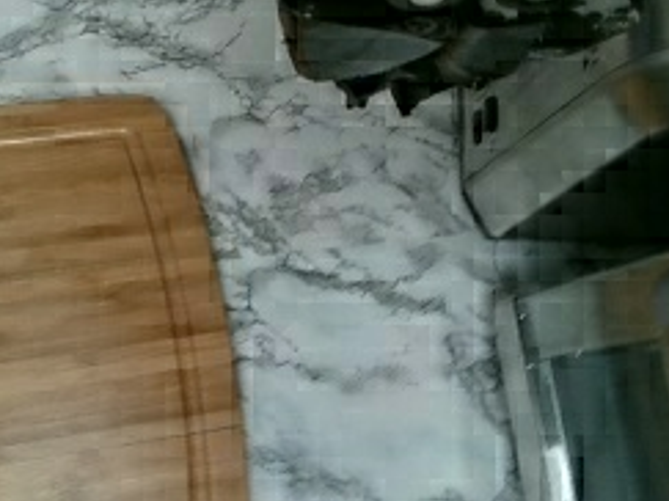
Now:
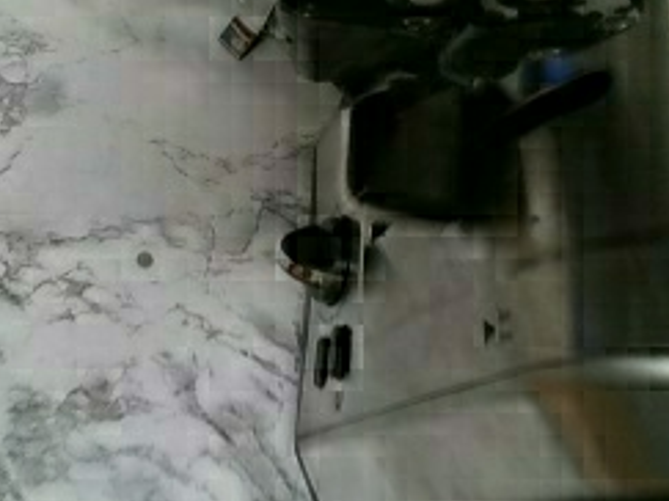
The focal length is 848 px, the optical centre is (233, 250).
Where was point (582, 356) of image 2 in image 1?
[637, 57]
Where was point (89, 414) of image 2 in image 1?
[319, 189]
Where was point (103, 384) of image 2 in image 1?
[325, 169]
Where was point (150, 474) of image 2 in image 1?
[364, 222]
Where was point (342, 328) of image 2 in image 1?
[490, 99]
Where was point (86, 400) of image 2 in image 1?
[316, 181]
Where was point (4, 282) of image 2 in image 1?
[251, 110]
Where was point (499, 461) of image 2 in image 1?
[596, 138]
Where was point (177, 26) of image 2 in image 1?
out of view
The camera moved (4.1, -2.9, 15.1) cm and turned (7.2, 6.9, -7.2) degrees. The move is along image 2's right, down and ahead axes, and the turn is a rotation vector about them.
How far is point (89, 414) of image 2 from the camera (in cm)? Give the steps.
In image 1: (319, 189)
Lens distortion: small
With the camera's turn undone = (319, 189) rotated by (-7.2, -6.9, 7.2) degrees = (217, 300)
Parallax in x = 217 - 89 = 128 px
Pixels from centre = 217 - 233 = -16 px
Depth = (focal length * move right - pixels from centre * move ahead) / parallax = (848 * 4.1 - (-16) * 15.1) / 128 = (3476.8 - (-241.6)) / 128 = 3718.4 / 128 = 29.1 cm
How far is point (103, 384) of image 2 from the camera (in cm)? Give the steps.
In image 1: (325, 169)
Lens distortion: small
With the camera's turn undone = (325, 169) rotated by (-7.2, -6.9, 7.2) degrees = (225, 281)
Parallax in x = 225 - 103 = 122 px
Pixels from centre = 225 - 233 = -8 px
Depth = (focal length * move right - pixels from centre * move ahead) / parallax = (848 * 4.1 - (-8) * 15.1) / 122 = (3476.8 - (-120.8)) / 122 = 3597.6 / 122 = 29.5 cm
